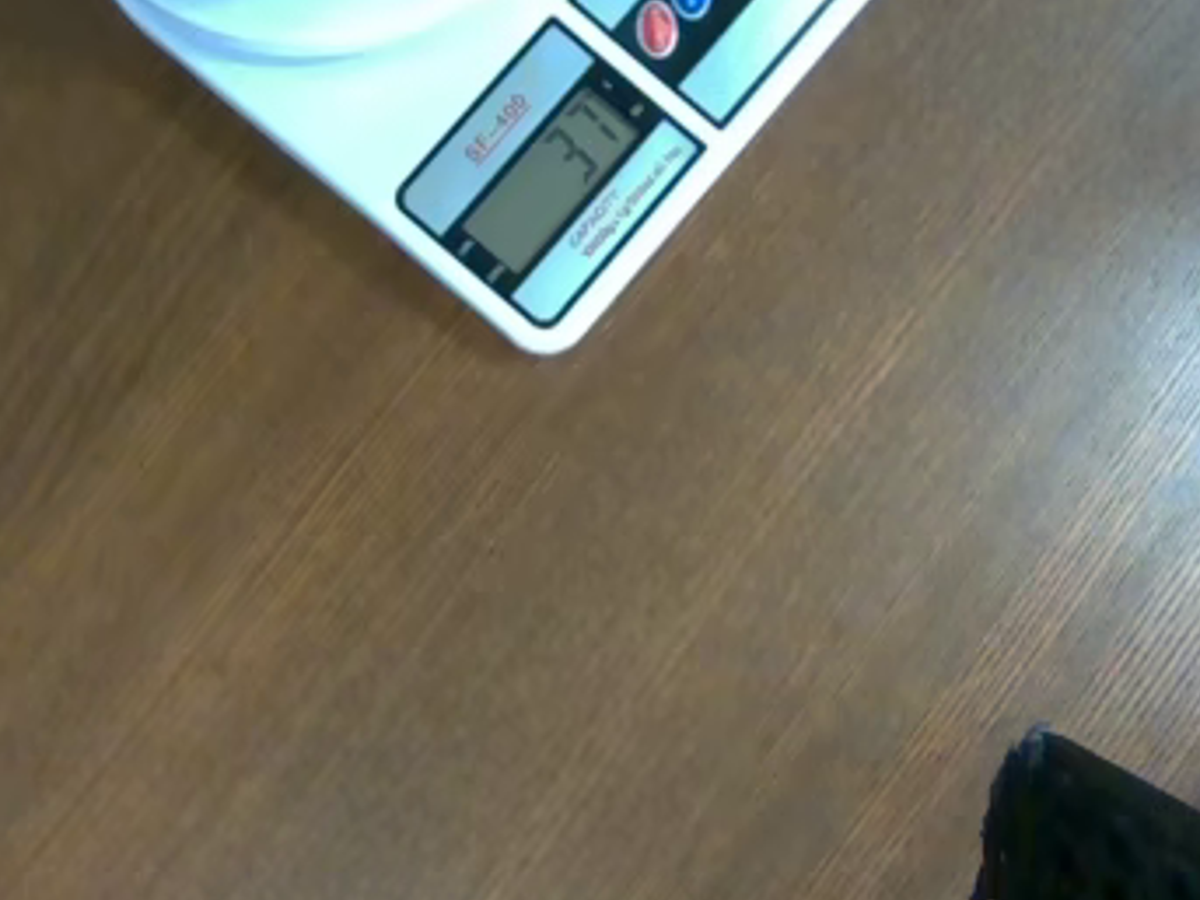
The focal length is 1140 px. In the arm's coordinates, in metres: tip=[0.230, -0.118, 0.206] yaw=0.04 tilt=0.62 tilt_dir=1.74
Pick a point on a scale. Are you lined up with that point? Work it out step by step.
Scale: at (512, 36)
Spot straight below the gripper: (541, 637)
Offset right in the picture ≈ -0.009 m
Offset up in the picture ≈ 0.161 m
Picture right, in the arm's axes = (cos(yaw), sin(yaw)) = (cos(0.04), sin(0.04)) = (0.999, 0.040)
Picture up, in the arm's axes = (-sin(yaw), cos(yaw)) = (-0.040, 0.999)
Move = offset right * picture right + offset up * picture up = -0.009 * (0.999, 0.040) + 0.161 * (-0.040, 0.999) = (-0.015, 0.160) m
Target = tip + move = (0.230, -0.118) + (-0.015, 0.160) = (0.215, 0.042) m
Length of the move = sqrt((-0.015)^2 + 0.160^2) = 0.161 m
Lined up (within 0.02 m)? 0.161 >= 0.02, so no
